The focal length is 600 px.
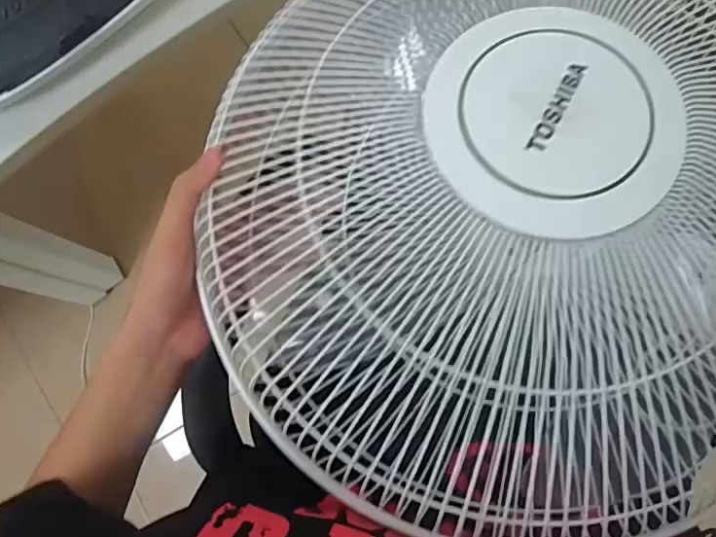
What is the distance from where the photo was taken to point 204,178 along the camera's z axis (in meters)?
0.338

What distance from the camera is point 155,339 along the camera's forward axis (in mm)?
352

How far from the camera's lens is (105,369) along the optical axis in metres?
0.349

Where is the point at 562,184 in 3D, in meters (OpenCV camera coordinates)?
(0.095, -0.038, 0.264)

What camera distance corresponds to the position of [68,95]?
15.64 inches

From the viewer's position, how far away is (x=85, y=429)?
1.152 ft

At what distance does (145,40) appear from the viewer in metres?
0.401

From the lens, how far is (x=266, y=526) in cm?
26.5

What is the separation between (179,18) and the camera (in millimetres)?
402

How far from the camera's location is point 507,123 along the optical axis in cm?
27.8
